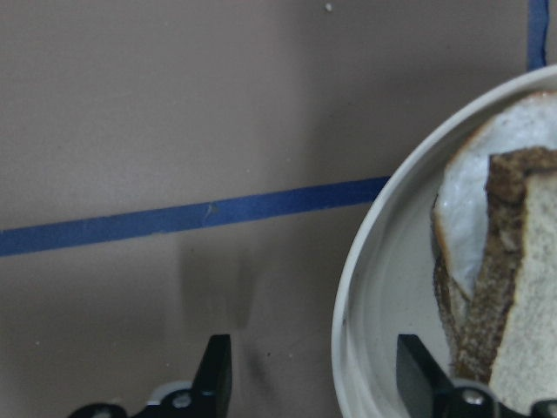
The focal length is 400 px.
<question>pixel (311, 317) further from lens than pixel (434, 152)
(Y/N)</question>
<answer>Y</answer>
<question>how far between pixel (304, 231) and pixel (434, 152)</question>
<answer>~5.8 centimetres</answer>
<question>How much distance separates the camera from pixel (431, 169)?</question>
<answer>~15.0 centimetres</answer>
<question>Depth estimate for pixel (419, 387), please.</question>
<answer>~12.7 centimetres</answer>
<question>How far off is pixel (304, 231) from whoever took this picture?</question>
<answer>~16.6 centimetres</answer>
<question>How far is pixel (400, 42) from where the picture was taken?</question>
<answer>~15.6 centimetres</answer>
